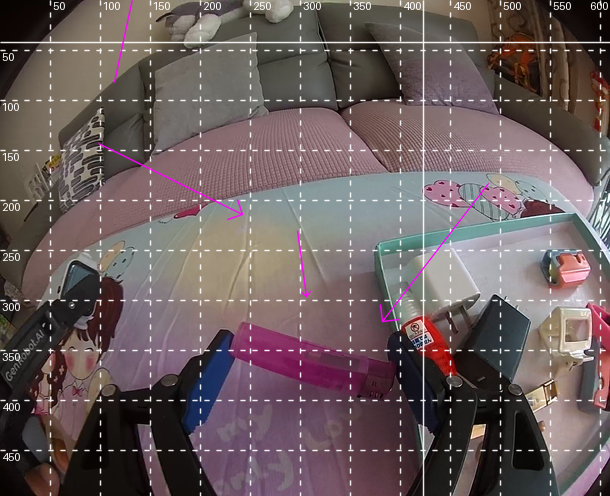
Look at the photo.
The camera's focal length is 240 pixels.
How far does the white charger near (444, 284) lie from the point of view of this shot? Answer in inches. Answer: 5 inches.
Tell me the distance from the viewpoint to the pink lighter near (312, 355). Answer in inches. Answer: 4 inches.
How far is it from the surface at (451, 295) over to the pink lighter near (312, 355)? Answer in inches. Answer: 4 inches.
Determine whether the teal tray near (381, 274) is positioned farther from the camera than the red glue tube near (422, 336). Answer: Yep.
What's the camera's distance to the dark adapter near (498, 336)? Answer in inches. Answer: 4 inches.
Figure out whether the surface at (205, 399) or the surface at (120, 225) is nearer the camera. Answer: The surface at (205, 399).
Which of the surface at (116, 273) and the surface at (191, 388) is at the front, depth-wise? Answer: The surface at (191, 388).
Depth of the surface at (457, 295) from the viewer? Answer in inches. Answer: 5 inches.
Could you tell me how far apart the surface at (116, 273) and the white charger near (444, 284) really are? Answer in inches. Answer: 14 inches.
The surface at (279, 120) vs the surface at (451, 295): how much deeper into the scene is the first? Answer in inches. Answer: 16 inches.
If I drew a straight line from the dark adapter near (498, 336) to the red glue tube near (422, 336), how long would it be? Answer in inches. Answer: 2 inches.
